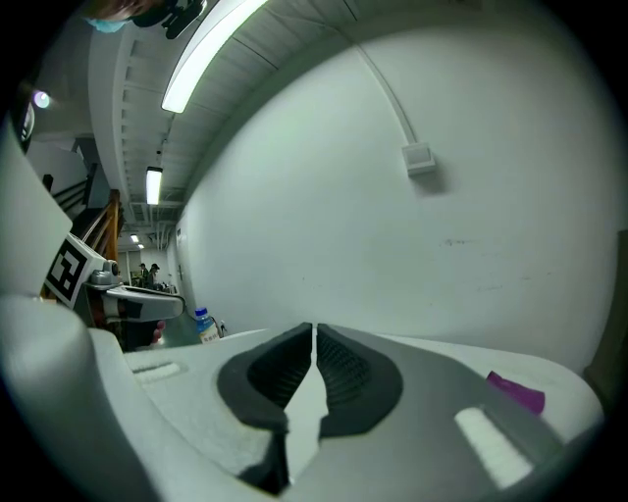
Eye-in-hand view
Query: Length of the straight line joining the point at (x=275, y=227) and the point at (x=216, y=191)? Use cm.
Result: Roughly 102.0 cm in a straight line.
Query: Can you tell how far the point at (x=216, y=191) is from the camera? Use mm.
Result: 1265 mm from the camera.
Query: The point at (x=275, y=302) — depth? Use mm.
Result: Close to 813 mm.
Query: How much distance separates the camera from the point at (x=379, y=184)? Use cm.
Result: That's 47.7 cm.
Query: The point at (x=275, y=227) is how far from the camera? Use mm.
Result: Around 778 mm.
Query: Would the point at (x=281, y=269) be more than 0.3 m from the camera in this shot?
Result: Yes
